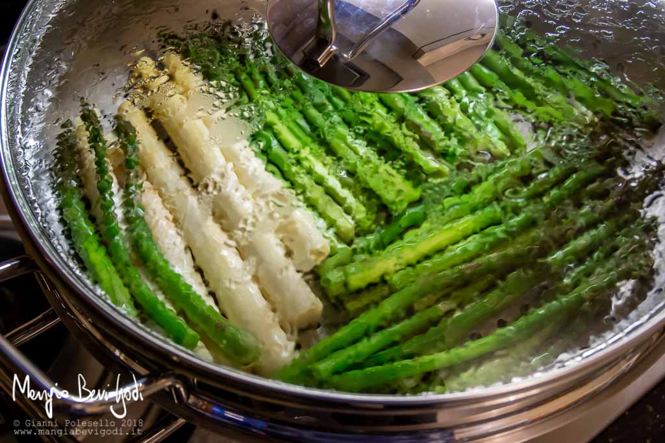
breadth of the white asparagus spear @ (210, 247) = 19mm.
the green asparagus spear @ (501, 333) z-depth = 392mm.
